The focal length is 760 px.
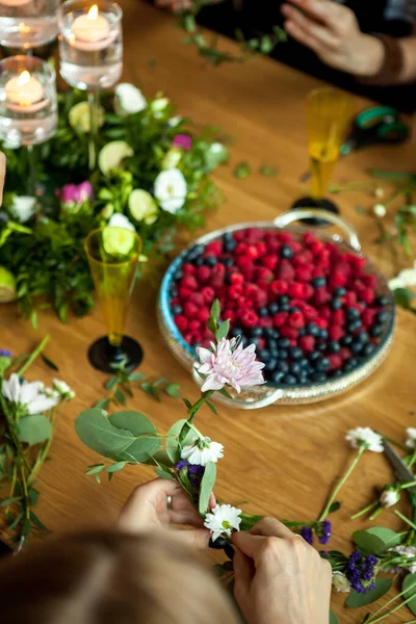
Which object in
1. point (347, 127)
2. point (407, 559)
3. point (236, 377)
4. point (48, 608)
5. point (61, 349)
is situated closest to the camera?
point (48, 608)

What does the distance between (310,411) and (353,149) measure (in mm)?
718

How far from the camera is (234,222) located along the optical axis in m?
1.49

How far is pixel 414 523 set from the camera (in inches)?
40.9

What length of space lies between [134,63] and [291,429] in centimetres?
110

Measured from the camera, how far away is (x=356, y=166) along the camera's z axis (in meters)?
1.63

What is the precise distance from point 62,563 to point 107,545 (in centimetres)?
4

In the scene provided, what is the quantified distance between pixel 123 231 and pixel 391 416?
504 millimetres

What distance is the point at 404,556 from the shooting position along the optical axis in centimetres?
98

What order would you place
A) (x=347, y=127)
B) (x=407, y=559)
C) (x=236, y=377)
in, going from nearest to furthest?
(x=236, y=377) → (x=407, y=559) → (x=347, y=127)

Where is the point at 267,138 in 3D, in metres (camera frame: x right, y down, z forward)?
(0.13, -0.38, 1.69)

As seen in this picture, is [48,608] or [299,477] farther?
[299,477]

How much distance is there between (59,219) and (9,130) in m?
0.19

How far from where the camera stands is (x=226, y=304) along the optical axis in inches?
50.0

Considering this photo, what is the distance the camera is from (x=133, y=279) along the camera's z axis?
3.67 feet

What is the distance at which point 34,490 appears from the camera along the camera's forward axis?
1037 millimetres

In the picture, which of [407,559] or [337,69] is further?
[337,69]

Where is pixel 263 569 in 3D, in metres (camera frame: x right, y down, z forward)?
(0.06, 0.28, 0.82)

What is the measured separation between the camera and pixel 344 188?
62.1 inches

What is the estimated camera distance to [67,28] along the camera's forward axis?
4.24 feet

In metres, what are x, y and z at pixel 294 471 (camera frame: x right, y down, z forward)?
(0.13, 0.23, 1.11)

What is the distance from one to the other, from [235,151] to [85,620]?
4.17 ft

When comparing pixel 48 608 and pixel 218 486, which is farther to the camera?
pixel 218 486
